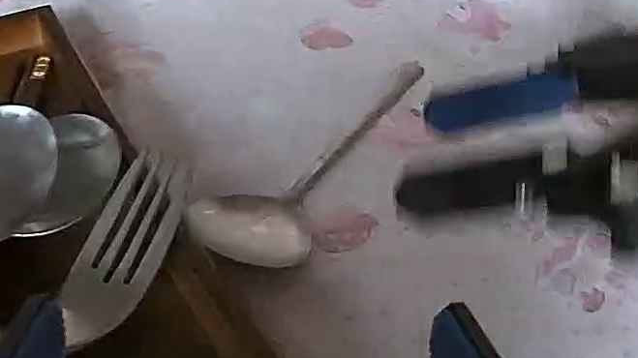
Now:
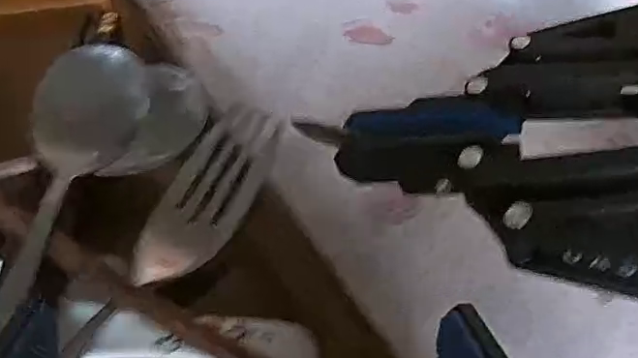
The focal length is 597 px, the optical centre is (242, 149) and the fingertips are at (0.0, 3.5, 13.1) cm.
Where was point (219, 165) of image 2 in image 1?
[132, 217]
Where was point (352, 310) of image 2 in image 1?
out of view
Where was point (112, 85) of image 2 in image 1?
[17, 147]
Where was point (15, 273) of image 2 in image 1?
out of view
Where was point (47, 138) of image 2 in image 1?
out of view
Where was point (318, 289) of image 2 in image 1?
[239, 345]
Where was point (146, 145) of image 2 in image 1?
[56, 205]
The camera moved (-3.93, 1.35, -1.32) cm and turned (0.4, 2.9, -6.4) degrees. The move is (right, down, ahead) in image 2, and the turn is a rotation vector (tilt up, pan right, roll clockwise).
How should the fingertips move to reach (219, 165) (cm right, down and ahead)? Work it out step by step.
In image 1: (132, 217)
Lens distortion: small
Without the rotation = (132, 217) rotated by (-0.4, -2.9, 6.4) degrees = (93, 207)
Disparity in x = 93 - 219 = -126 px
Pixels from centre = 93 - 242 = -149 px
Depth = (focal length * move right - pixels from centre * move ahead) / disparity = (597 * (-3.93) - (-149) * (-1.32)) / (-126) = (-2346.21 - 196.68) / (-126) = -2542.89 / (-126) = 20.2 cm
Right of the camera = (x - centre x) * depth / focal length = (219 - 242) * 20.2 / 597 = -0.8 cm
Down from the camera = (y - centre y) * depth / focal length = (165 - 149) * 20.2 / 597 = 0.5 cm
Offset = (right, down, depth) - fingertips = (-0.8, 0.5, 20.2) - (0.0, 3.5, 13.1) = (-0.8, -3.0, 7.1) cm
Would closing now pinch that exact spot? no
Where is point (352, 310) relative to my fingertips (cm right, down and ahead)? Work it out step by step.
In image 1: out of view, so can't triangulate
Estimated depth: about 17.0 cm
Right of the camera: about 3.3 cm
Down from the camera: about 4.7 cm
Offset = (right, down, depth) - fingertips = (3.3, 4.7, 17.0) - (0.0, 3.5, 13.1) = (3.3, 1.2, 3.9) cm
Would closing now pinch that exact spot? no
